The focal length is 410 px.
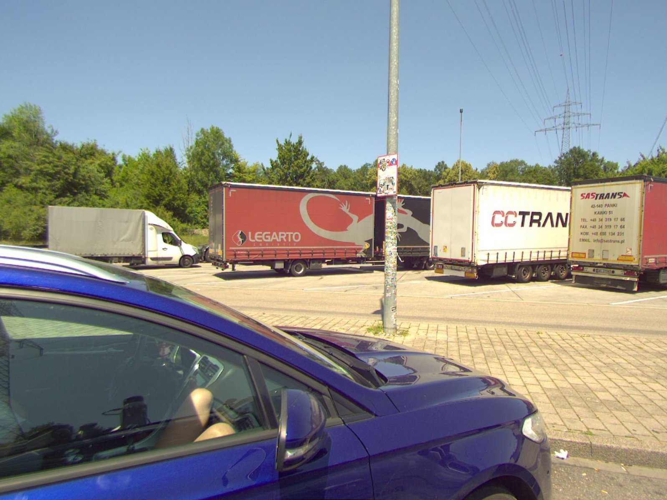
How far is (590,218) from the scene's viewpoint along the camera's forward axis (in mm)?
15555

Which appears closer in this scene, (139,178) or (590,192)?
(590,192)

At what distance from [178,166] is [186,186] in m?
2.18

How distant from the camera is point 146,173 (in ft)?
120

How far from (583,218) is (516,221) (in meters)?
2.39

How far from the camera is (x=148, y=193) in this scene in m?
37.5

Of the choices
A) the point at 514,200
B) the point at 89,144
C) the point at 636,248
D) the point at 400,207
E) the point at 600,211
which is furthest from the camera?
the point at 89,144

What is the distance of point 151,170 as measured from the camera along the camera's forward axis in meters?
37.4

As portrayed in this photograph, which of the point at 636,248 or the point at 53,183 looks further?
the point at 53,183

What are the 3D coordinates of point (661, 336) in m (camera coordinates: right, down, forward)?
(5.12, 1.30, 6.36)

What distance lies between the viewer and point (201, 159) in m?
40.3

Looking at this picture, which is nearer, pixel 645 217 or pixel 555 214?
pixel 645 217

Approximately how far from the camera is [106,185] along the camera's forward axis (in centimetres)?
3882

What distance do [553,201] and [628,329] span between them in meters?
12.0

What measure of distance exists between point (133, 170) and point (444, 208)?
3523 centimetres

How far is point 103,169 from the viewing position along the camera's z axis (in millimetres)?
44361

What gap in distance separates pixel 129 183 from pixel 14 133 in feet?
35.0

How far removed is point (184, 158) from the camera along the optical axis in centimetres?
4836

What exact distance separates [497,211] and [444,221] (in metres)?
2.08

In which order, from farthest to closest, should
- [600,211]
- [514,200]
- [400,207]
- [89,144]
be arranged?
[89,144] → [400,207] → [514,200] → [600,211]

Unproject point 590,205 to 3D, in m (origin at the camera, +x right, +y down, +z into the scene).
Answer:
(9.74, -1.61, 15.48)

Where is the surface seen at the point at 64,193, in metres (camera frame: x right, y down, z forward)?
(-23.71, -4.75, 36.44)

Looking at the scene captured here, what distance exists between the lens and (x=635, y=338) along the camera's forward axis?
6238 mm
